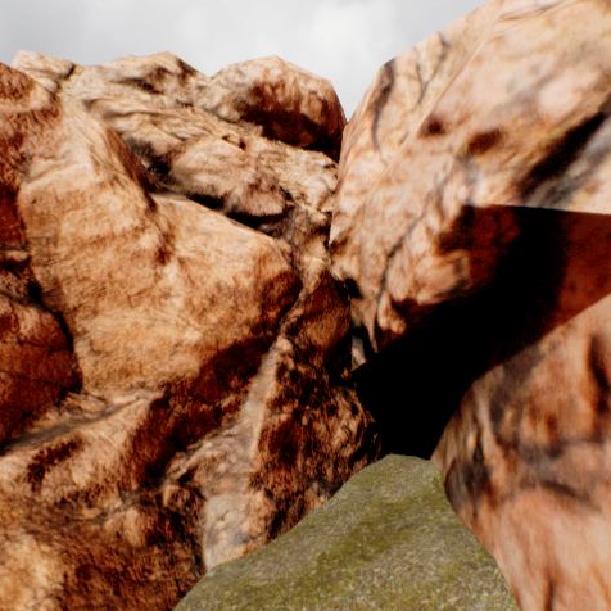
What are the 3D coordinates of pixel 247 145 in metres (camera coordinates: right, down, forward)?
(-1.33, -3.67, 9.79)

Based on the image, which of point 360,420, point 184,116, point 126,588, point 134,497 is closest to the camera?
point 126,588

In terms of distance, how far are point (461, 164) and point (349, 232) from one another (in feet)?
11.0

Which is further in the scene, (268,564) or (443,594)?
(268,564)

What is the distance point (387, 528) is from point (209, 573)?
304 centimetres

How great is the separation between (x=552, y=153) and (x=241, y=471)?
21.1ft

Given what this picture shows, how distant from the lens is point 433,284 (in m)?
5.71

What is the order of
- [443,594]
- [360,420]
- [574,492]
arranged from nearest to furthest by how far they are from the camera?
[574,492]
[443,594]
[360,420]

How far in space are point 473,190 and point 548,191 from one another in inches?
39.2

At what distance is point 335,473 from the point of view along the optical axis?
28.8 feet

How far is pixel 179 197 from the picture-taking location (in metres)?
7.25

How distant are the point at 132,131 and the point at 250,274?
3.95m

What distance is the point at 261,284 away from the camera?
7.04 metres

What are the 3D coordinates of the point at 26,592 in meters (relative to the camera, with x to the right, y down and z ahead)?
(-3.13, 3.23, 4.54)

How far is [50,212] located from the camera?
5833mm

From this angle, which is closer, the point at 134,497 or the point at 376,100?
the point at 134,497

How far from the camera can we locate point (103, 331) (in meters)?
6.31

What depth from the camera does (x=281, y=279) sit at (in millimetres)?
7280

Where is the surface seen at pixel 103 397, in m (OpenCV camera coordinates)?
(-3.07, 1.41, 6.30)

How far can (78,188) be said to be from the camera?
5892mm

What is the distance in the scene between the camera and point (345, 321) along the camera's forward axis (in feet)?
29.2

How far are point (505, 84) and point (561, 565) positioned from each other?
501 centimetres

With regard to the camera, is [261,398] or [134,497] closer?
[134,497]
